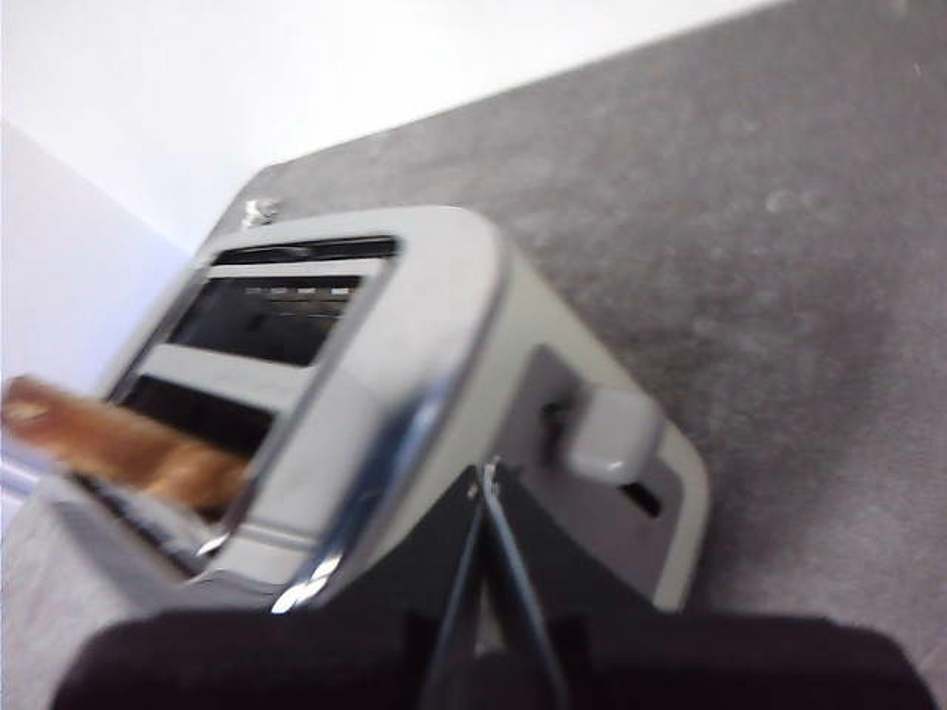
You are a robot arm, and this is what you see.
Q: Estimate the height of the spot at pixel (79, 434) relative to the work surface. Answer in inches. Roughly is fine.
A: Approximately 8 inches.
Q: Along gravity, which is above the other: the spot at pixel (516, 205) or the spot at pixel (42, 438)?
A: The spot at pixel (42, 438).
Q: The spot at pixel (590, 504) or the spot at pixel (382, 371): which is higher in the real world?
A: The spot at pixel (382, 371).
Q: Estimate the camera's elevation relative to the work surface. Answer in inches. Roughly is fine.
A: Approximately 11 inches.
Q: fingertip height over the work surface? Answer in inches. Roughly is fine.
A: Approximately 7 inches.
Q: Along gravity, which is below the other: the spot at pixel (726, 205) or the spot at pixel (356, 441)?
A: The spot at pixel (726, 205).
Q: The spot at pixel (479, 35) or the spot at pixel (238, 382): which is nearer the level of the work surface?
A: The spot at pixel (479, 35).
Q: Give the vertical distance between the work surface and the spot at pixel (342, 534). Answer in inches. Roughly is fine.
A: Approximately 7 inches.
